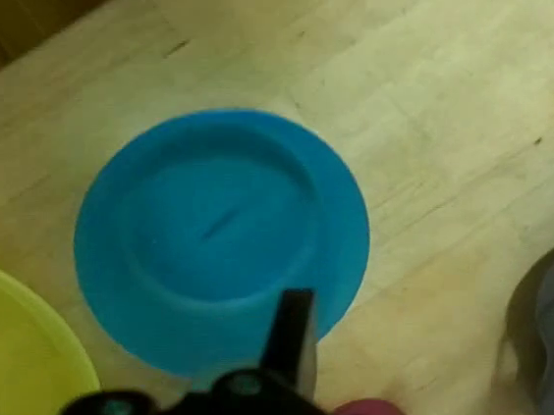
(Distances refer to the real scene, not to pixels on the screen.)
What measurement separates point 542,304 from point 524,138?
91mm

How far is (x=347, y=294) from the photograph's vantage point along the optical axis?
1.104 ft

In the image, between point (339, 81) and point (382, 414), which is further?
point (382, 414)

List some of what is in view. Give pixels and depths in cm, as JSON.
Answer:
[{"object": "blue bowl", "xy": [218, 225], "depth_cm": 34.2}]

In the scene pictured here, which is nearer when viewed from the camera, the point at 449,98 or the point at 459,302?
the point at 449,98

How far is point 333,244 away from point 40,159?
0.13 meters

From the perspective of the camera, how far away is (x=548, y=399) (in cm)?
39.6

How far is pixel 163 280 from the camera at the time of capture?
13.50 inches

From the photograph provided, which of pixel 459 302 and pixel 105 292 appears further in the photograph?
pixel 459 302

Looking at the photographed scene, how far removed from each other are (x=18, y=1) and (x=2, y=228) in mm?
903

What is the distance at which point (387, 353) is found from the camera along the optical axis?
1.268ft

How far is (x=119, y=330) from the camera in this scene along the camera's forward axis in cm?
32.4

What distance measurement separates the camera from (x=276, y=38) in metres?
0.31

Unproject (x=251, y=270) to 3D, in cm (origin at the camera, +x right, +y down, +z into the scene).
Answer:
(-1.1, 3.0, 35.0)

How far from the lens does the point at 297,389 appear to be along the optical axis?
0.12m

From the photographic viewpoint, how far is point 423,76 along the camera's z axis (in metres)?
0.33

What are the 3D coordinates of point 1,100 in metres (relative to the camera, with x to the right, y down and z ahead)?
(-0.108, -0.042, 0.307)

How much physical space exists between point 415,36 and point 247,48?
0.07 meters
